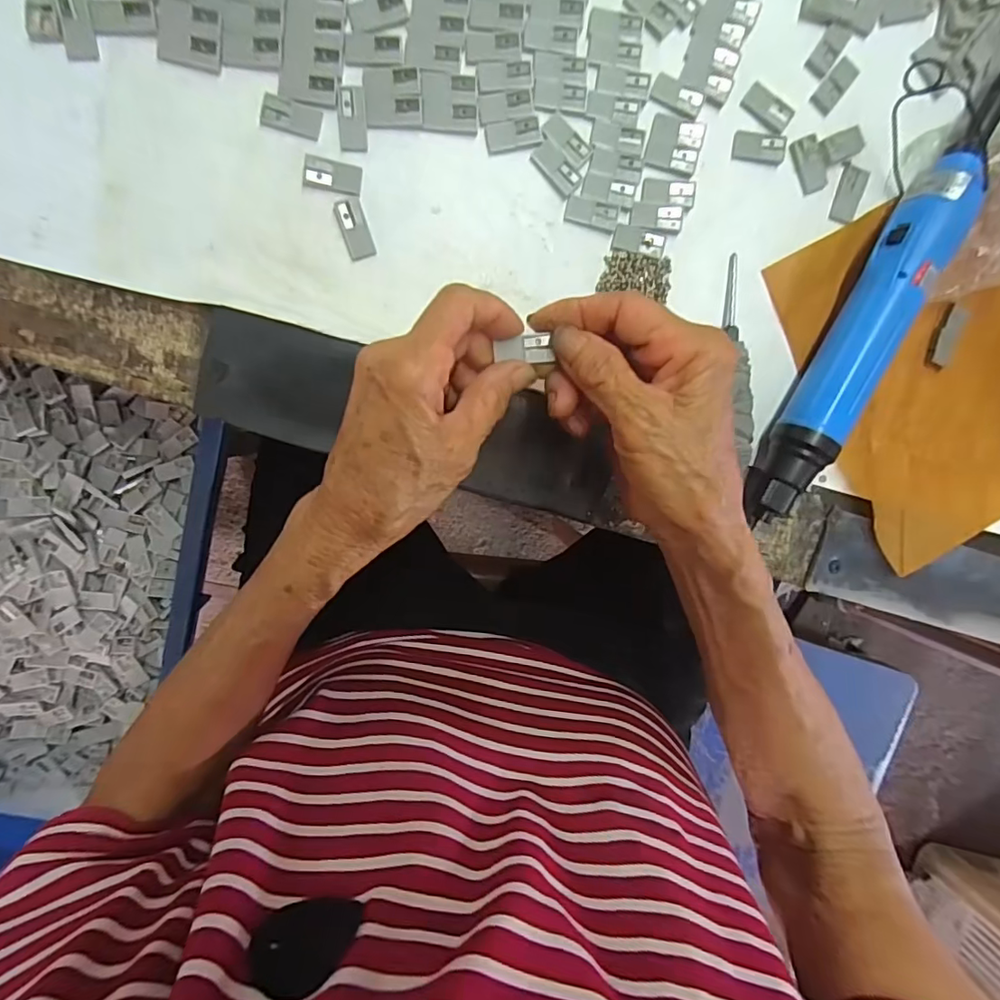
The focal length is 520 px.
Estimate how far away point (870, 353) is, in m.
0.267
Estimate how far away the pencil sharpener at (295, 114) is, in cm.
25.4
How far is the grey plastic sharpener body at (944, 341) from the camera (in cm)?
30.5
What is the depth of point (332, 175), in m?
0.257
